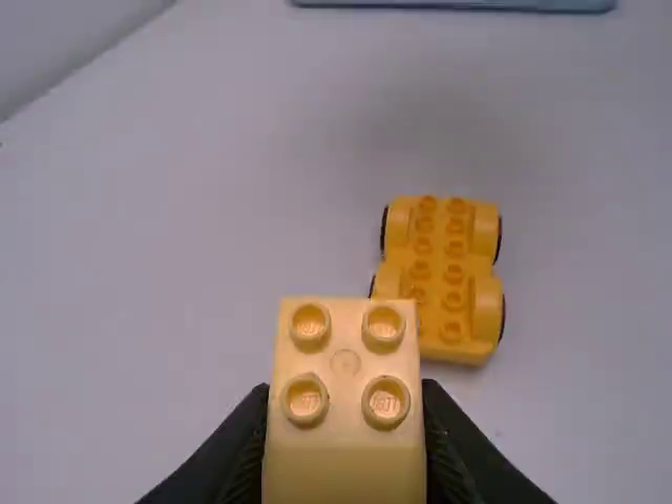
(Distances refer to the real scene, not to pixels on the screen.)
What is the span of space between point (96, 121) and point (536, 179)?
0.361 metres

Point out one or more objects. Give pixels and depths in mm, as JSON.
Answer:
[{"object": "yellow block", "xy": [347, 399], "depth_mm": 83}]

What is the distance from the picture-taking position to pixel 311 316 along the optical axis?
9.3 cm

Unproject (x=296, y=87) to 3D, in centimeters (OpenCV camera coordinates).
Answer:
(-4.3, -15.0, 36.5)

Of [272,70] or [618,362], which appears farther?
[272,70]

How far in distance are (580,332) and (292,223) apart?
0.166 meters

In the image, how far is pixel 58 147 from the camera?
13.16 inches

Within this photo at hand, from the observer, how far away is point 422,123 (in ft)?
1.031

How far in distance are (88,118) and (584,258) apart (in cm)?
40.4

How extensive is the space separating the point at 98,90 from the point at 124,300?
0.278 meters

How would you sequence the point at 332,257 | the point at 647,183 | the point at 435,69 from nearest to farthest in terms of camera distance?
the point at 332,257
the point at 647,183
the point at 435,69

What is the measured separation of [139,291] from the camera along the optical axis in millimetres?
228

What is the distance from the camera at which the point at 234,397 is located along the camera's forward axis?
18.4 cm

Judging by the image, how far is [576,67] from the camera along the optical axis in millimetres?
354

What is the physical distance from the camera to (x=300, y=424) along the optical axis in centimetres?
8.0

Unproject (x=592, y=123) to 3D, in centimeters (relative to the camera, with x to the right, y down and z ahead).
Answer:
(18.2, -9.8, 29.9)

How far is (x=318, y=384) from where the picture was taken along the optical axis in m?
0.082

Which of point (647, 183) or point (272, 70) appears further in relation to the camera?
point (272, 70)
